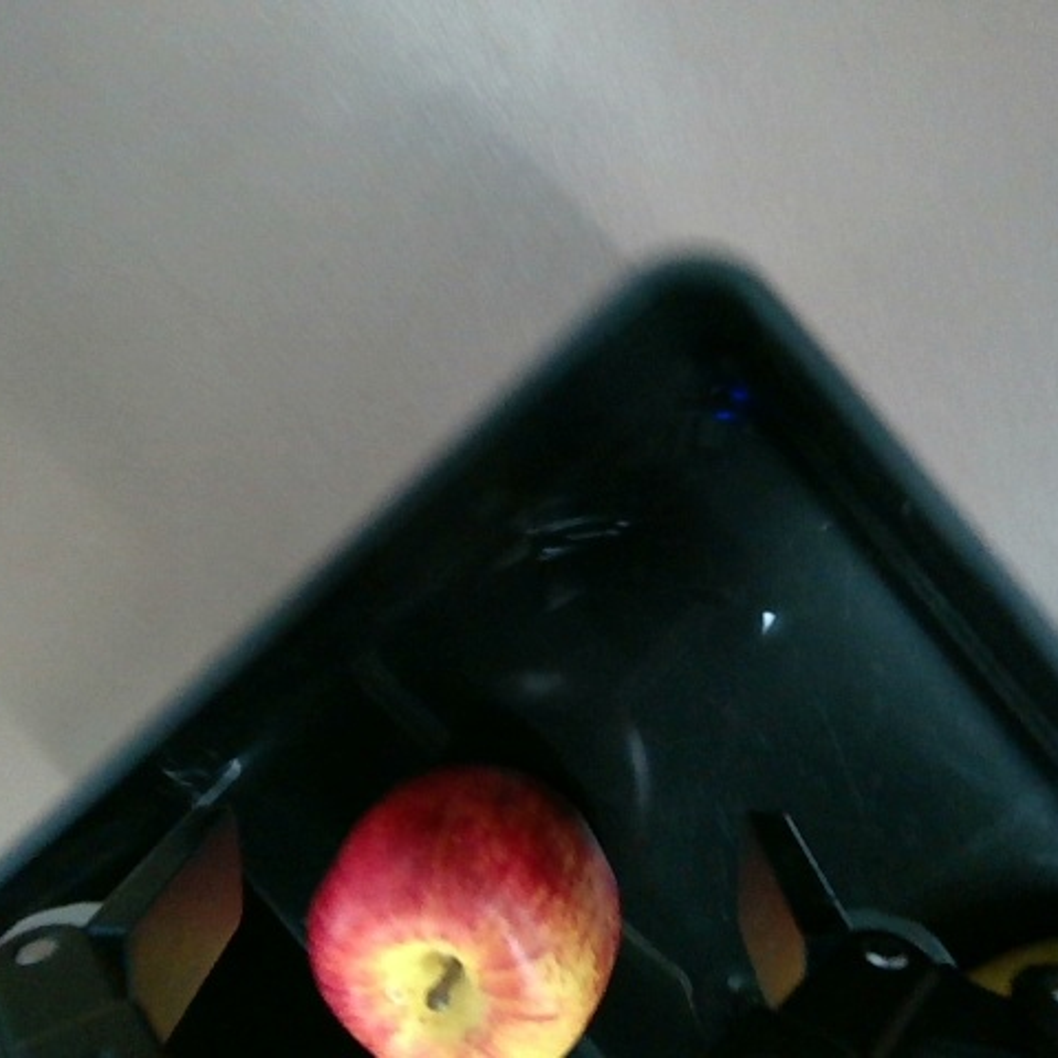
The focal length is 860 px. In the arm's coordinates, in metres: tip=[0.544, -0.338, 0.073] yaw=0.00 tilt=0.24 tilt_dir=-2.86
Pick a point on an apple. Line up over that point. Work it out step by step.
Apple: at (463, 909)
Spot straight below the gripper: (570, 715)
Gap right in the picture ≈ -0.011 m
Gap up in the picture ≈ -0.022 m
Picture right, in the arm's axes = (cos(yaw), sin(yaw)) = (cos(0.00), sin(0.00)) = (1.000, 0.000)
Picture up, in the arm's axes = (-sin(yaw), cos(yaw)) = (0.000, 1.000)
Move = gap right × picture right + gap up × picture up = -0.011 × (1.000, 0.000) + (-0.022) × (0.000, 1.000) = (-0.011, -0.022) m
Target = tip + move = (0.544, -0.338) + (-0.011, -0.022) = (0.533, -0.360) m
Distance to move = √((-0.011)² + (-0.022)²) = 0.025 m
Lined up before moving (within 0.02 m)? 0.025 ≥ 0.02, so no
